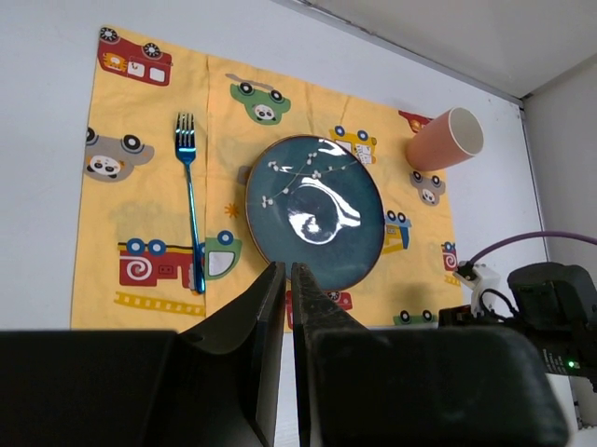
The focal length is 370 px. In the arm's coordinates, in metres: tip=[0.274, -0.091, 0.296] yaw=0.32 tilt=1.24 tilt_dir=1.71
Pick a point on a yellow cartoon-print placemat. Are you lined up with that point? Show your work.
Yellow cartoon-print placemat: pixel (133, 270)
Where the gripper would land, going straight down: (172, 313)
Offset right in the picture ~ -0.044 m
Offset up in the picture ~ 0.043 m
Picture right, in the arm's axes = (cos(yaw), sin(yaw)) = (cos(0.32), sin(0.32)) = (0.949, 0.315)
Picture up, in the arm's axes = (-sin(yaw), cos(yaw)) = (-0.315, 0.949)
Move = offset right * picture right + offset up * picture up = -0.044 * (0.949, 0.315) + 0.043 * (-0.315, 0.949) = (-0.055, 0.027) m
New position = tip + move = (0.274, -0.091) + (-0.055, 0.027) = (0.219, -0.064) m
Distance to move = sqrt((-0.055)**2 + 0.027**2) = 0.061 m
Lined up (within 0.02 m)? 0.061 >= 0.02, so no
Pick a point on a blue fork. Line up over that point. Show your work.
Blue fork: pixel (185, 125)
Where the gripper would land, going straight down: (172, 313)
Offset right in the picture ~ -0.010 m (measured in the arm's xy plane; from this camera angle, the point appears right of the landing spot)
Offset up in the picture ~ 0.222 m
Picture right, in the arm's axes = (cos(yaw), sin(yaw)) = (cos(0.32), sin(0.32)) = (0.949, 0.315)
Picture up, in the arm's axes = (-sin(yaw), cos(yaw)) = (-0.315, 0.949)
Move = offset right * picture right + offset up * picture up = -0.010 * (0.949, 0.315) + 0.222 * (-0.315, 0.949) = (-0.079, 0.208) m
New position = tip + move = (0.274, -0.091) + (-0.079, 0.208) = (0.195, 0.117) m
Distance to move = sqrt((-0.079)**2 + 0.208**2) = 0.222 m
Lined up to begin with (within 0.02 m)? 0.222 >= 0.02, so no
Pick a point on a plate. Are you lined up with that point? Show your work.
Plate: pixel (313, 207)
Where the gripper would land, going straight down: (172, 313)
Offset right in the picture ~ 0.170 m
Offset up in the picture ~ 0.147 m
Picture right, in the arm's axes = (cos(yaw), sin(yaw)) = (cos(0.32), sin(0.32)) = (0.949, 0.315)
Picture up, in the arm's axes = (-sin(yaw), cos(yaw)) = (-0.315, 0.949)
Move = offset right * picture right + offset up * picture up = 0.170 * (0.949, 0.315) + 0.147 * (-0.315, 0.949) = (0.115, 0.193) m
New position = tip + move = (0.274, -0.091) + (0.115, 0.193) = (0.389, 0.102) m
Distance to move = sqrt(0.115**2 + 0.193**2) = 0.225 m
Lined up (within 0.02 m)? 0.225 >= 0.02, so no
